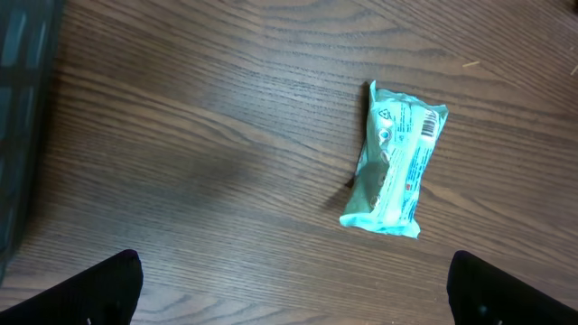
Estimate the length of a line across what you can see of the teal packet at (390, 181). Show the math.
Actual size ≈ 12.4 cm
Edge pixels: (379, 232), (409, 95)
Size in the image = √((409 − 379)² + (232 − 95)²) = 140 px
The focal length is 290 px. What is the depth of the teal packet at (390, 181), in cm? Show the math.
Distance from the camera = focal length × actual size / size in the image = 290 × 12.4 / 140 = 25.7 cm
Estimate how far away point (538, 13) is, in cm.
28.1
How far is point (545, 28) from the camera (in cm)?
28.6
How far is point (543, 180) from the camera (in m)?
0.331
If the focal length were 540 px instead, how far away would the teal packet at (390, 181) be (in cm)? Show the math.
Distance from the camera = focal length × actual size / size in the image = 540 × 12.4 / 140 = 47.8 cm
